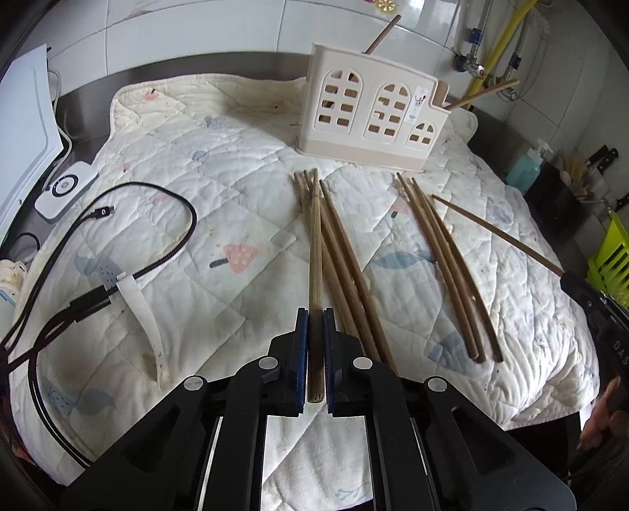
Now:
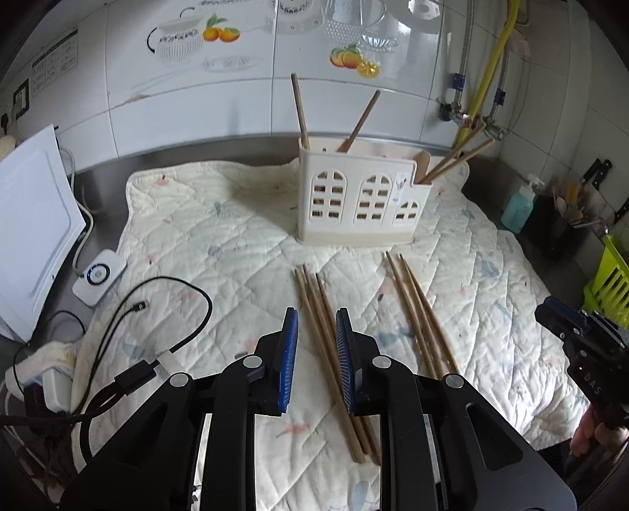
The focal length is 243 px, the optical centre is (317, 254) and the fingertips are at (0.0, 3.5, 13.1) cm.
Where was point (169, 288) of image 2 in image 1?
[140, 192]
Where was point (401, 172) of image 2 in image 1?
[421, 87]
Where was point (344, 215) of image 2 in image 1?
[354, 125]
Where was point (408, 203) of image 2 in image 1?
[424, 124]
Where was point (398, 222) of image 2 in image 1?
[412, 145]
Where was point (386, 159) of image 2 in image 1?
[407, 69]
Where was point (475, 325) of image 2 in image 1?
[494, 264]
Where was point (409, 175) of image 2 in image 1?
[429, 92]
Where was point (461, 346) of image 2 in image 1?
[484, 282]
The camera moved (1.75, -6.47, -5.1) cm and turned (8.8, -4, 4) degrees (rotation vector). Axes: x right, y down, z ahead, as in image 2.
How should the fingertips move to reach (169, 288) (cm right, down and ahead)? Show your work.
Same point in image 1: (140, 192)
Lens distortion: too large to triangulate
Estimated depth ≈ 27.1 cm
Right of the camera ≈ -19.2 cm
Down from the camera ≈ 4.5 cm
From the fingertips = (right, down, depth) - fingertips = (-19.2, 4.5, 27.1) - (0.0, 3.5, 13.1) = (-19.2, 1.0, 14.0) cm
If I closed now, would that point be between the fingertips? no
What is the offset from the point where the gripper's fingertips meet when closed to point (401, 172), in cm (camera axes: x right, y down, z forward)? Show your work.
Same point in image 1: (421, 87)
Lens distortion: too large to triangulate
Estimated depth ≈ 28.5 cm
Right of the camera ≈ 10.8 cm
Down from the camera ≈ -10.4 cm
From the fingertips = (right, down, depth) - fingertips = (10.8, -10.4, 28.5) - (0.0, 3.5, 13.1) = (10.8, -13.9, 15.4) cm
If I closed now, would that point be between the fingertips? no
